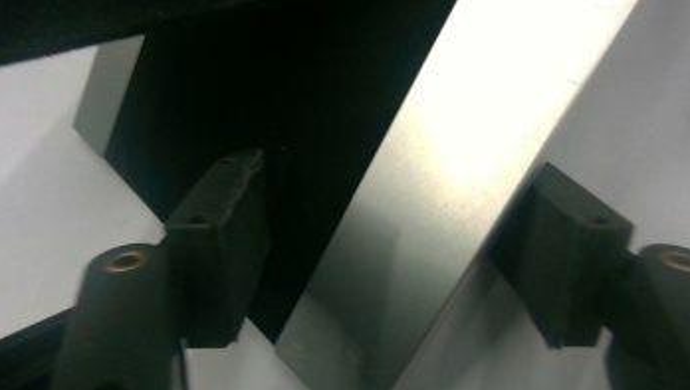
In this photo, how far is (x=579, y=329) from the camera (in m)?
0.07

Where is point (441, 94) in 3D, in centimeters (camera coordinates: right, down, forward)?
(1.8, -1.9, 8.0)

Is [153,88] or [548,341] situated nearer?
[548,341]

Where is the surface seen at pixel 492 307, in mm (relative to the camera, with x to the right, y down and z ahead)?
(34, 26, 98)

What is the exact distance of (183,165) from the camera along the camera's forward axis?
12.4 cm

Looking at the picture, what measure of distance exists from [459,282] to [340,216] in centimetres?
2.8

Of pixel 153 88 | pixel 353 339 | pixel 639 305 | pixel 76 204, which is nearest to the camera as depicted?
pixel 639 305

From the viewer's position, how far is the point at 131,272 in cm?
6.6

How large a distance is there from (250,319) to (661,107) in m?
0.12

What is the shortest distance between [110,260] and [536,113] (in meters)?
0.07

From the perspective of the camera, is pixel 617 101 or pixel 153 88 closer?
pixel 617 101

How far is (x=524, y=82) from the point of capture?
0.239 feet

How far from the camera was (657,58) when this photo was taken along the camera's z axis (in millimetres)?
116

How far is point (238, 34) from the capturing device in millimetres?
114

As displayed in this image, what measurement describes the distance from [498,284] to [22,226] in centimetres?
16.4

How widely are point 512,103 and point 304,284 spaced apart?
5.6 cm

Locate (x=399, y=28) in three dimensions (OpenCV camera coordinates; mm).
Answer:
(11, -34, 88)

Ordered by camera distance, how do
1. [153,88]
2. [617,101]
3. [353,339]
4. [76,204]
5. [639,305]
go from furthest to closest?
[76,204] > [153,88] > [617,101] > [353,339] > [639,305]

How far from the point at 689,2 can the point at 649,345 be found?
0.12 m

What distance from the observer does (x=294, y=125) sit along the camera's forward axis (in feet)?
0.33

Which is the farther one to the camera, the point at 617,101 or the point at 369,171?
the point at 617,101

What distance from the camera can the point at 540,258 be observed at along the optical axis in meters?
0.08

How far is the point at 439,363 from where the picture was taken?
96 mm
